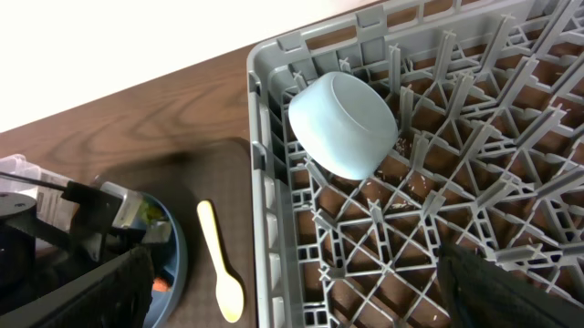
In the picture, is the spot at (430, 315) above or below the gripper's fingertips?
Below
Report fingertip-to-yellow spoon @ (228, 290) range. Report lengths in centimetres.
29.6 cm
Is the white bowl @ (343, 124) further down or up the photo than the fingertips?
Up
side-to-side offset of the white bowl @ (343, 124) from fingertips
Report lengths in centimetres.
Right by 5.0 cm
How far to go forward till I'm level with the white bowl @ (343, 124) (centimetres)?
20.0 cm
